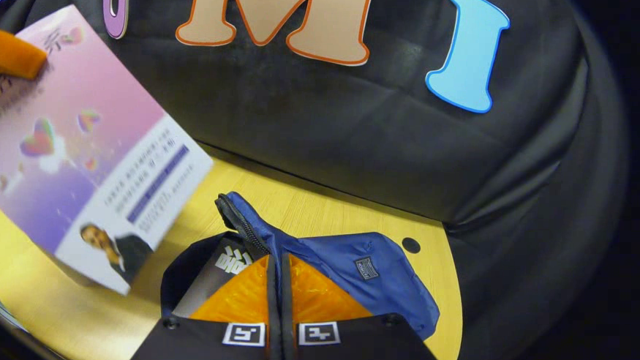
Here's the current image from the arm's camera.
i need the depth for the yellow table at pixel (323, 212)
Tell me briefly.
It's roughly 54.5 centimeters from the lens.
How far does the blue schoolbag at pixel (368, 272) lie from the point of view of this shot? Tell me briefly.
36.0 centimeters or so.
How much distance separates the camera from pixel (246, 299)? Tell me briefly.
The camera is 9.4 centimeters from pixel (246, 299).
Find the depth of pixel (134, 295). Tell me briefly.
Maybe 23.8 centimeters.
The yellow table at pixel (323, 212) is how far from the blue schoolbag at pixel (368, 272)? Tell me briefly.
About 21.8 centimeters apart.
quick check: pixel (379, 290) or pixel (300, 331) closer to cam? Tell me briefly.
Pixel (300, 331) is in front.
